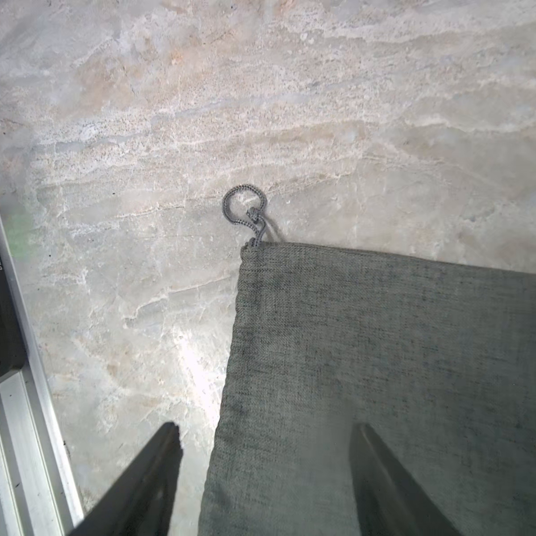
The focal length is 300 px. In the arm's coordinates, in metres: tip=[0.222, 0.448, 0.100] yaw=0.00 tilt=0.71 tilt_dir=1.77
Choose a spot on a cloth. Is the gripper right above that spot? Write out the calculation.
Cloth: pixel (533, 389)
Going straight down, the gripper lands at: (294, 395)
Error right in the image ≈ 0.127 m
Error up in the image ≈ 0.007 m
Image right, in the arm's axes = (cos(yaw), sin(yaw)) = (cos(0.00), sin(0.00)) = (1.000, 0.000)
Image up, in the arm's axes = (-sin(yaw), cos(yaw)) = (0.000, 1.000)
Move = error right × image right + error up × image up = 0.127 × (1.000, 0.000) + 0.007 × (0.000, 1.000) = (0.127, 0.007) m
Target = tip + move = (0.222, 0.448) + (0.127, 0.007) = (0.349, 0.455) m
Distance to move = √(0.127² + 0.007²) = 0.127 m
Lined up (within 0.02 m)? 0.127 ≥ 0.02, so no
